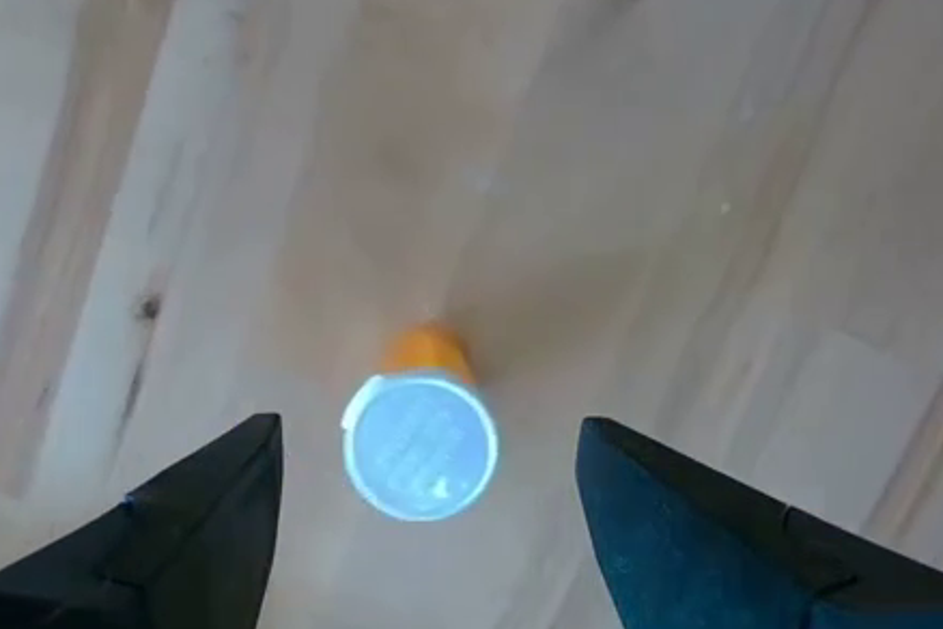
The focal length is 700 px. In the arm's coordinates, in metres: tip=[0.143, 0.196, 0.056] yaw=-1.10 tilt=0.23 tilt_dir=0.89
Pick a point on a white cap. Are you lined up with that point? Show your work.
White cap: at (423, 444)
Spot straight below the gripper: (446, 421)
Gap right in the picture: about -0.004 m
Gap up in the picture: about -0.005 m
Picture right, in the arm's axes = (cos(yaw), sin(yaw)) = (cos(-1.10), sin(-1.10)) = (0.454, -0.891)
Picture up, in the arm's axes = (-sin(yaw), cos(yaw)) = (0.891, 0.454)
Move = gap right * picture right + gap up * picture up = -0.004 * (0.454, -0.891) + (-0.005) * (0.891, 0.454) = (-0.006, 0.001) m
Goal = tip + move = (0.143, 0.196) + (-0.006, 0.001) = (0.137, 0.197) m
Length of the move = sqrt((-0.006)^2 + 0.001^2) = 0.006 m
Lined up (within 0.02 m)? 0.006 < 0.02, so yes
